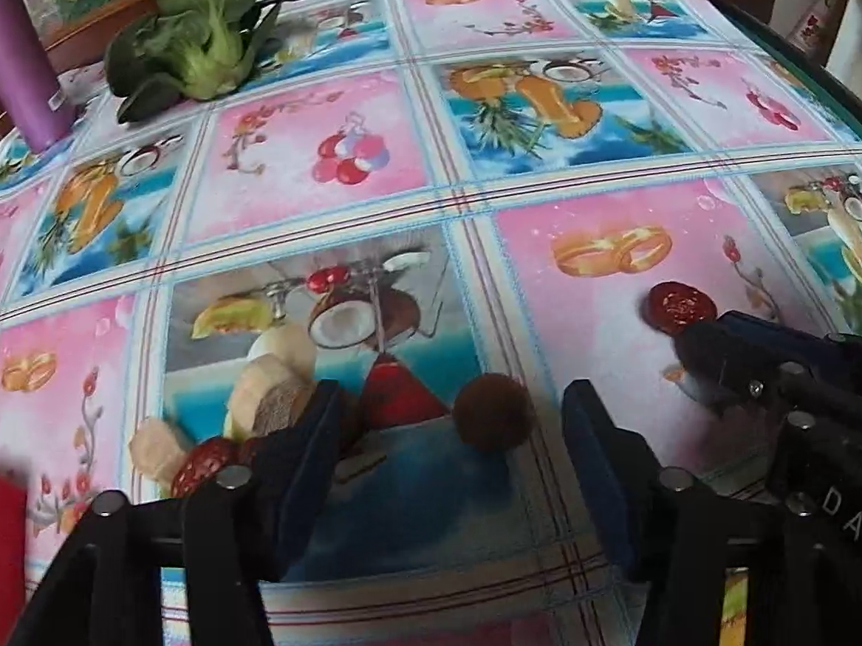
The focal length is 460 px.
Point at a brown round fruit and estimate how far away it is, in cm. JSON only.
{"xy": [492, 407], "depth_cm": 12.5}
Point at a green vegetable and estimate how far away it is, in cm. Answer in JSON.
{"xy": [196, 51], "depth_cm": 23.8}
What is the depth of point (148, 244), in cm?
19.2
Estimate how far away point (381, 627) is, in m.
0.099
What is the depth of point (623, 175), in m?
0.203
